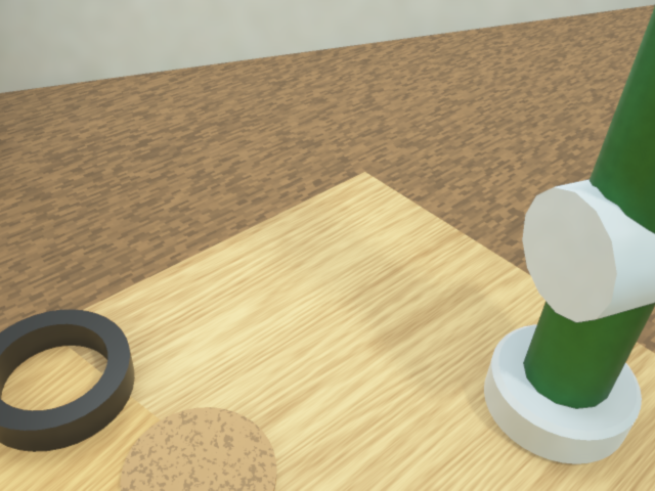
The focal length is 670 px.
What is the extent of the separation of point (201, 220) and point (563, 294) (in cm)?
182.8

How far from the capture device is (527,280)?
0.58 metres

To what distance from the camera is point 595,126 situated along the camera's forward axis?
270.4 cm

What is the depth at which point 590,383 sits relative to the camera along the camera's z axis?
419 mm

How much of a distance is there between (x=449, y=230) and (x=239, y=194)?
166.6 cm

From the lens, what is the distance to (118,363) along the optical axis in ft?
1.50

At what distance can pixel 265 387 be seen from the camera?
0.48 metres

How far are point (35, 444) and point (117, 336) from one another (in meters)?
0.09

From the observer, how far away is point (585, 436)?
0.42m

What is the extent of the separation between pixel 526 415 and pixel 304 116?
2.33 meters

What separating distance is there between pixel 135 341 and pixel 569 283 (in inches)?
12.43

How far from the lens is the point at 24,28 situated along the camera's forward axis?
8.472ft

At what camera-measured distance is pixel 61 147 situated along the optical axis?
2407 mm

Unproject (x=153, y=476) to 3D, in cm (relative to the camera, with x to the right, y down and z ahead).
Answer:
(-11.0, 14.5, 41.7)

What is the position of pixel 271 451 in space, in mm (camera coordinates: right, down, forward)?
(-37, 135, 435)

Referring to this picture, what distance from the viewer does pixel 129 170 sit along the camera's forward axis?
231.7 centimetres

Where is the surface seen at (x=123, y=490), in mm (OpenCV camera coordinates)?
(-126, 151, 409)
